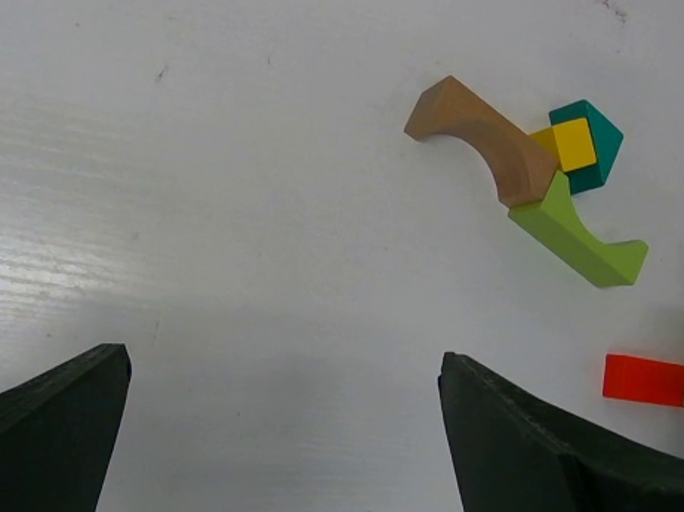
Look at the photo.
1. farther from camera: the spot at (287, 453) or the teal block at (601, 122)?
Between the spot at (287, 453) and the teal block at (601, 122), the greater distance from the camera belongs to the teal block at (601, 122).
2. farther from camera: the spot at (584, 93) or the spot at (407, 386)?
Between the spot at (584, 93) and the spot at (407, 386), the greater distance from the camera belongs to the spot at (584, 93).
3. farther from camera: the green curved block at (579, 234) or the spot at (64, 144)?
Between the green curved block at (579, 234) and the spot at (64, 144), the greater distance from the camera belongs to the green curved block at (579, 234).
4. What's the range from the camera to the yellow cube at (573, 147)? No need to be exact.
Seen from the camera, the yellow cube at (573, 147) lies at a depth of 31 centimetres.
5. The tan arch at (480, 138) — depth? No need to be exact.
The camera sees the tan arch at (480, 138) at a depth of 30 centimetres.
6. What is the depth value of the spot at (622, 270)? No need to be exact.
The spot at (622, 270) has a depth from the camera of 32 centimetres.
